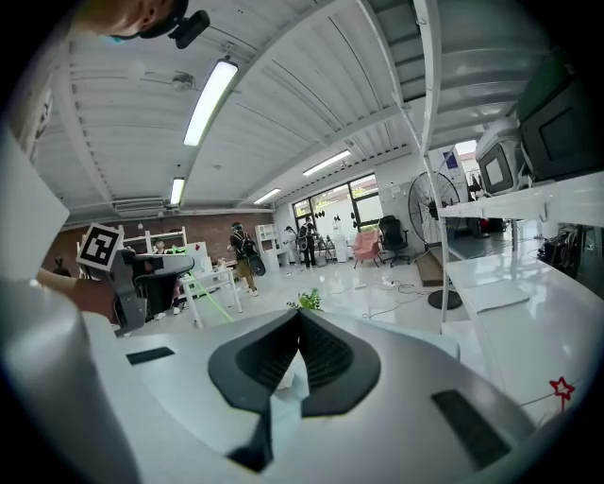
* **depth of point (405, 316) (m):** 1.26
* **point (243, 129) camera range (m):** 1.84
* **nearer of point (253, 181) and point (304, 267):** point (253, 181)
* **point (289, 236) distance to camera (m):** 5.54
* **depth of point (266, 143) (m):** 2.33
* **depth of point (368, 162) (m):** 3.56
